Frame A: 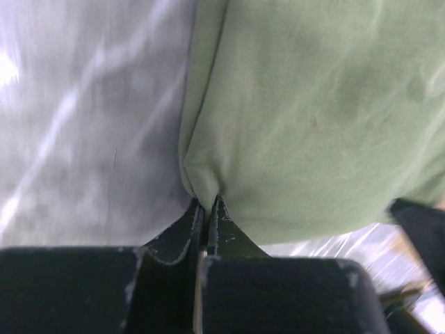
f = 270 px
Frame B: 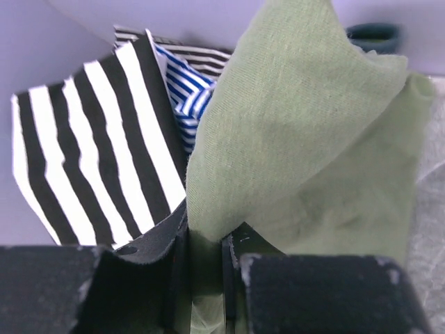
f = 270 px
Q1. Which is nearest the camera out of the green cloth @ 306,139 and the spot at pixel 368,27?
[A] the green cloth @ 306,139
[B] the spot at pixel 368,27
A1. A

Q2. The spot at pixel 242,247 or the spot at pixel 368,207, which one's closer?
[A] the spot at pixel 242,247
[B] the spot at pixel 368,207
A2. A

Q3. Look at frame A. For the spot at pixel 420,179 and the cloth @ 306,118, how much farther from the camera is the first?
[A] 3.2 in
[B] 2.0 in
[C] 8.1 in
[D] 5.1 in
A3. A

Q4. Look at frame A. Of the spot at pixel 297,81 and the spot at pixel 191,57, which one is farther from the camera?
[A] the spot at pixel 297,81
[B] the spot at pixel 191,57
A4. A

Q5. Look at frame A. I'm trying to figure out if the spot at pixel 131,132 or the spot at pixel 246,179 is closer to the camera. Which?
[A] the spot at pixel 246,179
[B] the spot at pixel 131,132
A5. B

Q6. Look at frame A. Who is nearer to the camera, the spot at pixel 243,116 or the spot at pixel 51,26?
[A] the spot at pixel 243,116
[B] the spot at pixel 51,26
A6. B

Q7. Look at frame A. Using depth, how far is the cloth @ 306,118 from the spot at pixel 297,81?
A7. 1.0 in

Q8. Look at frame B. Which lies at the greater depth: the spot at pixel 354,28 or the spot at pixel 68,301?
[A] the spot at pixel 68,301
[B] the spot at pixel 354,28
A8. B

